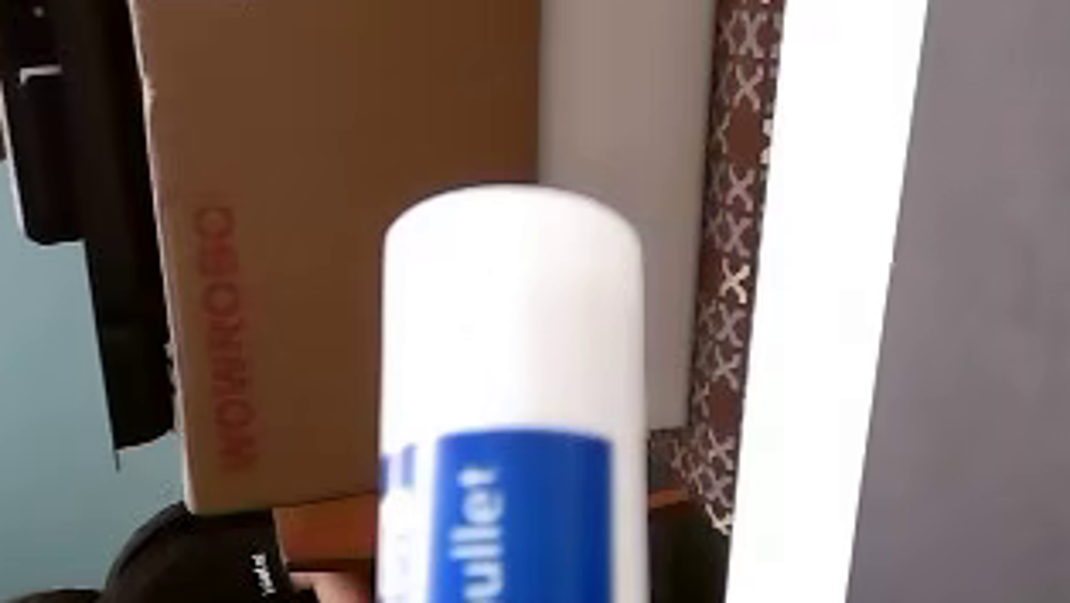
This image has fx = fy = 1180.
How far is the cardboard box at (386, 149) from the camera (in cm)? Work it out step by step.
True size ≈ 19.6 cm
Endpoints: (151, 149), (533, 149)
Apparent size = 533 − 151 = 382 px
Depth = focal length × true size ÷ apparent size = 1180 × 19.6 ÷ 382 = 60.5 cm
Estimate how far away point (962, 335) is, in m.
0.308
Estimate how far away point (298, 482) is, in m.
0.683
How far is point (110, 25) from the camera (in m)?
0.577
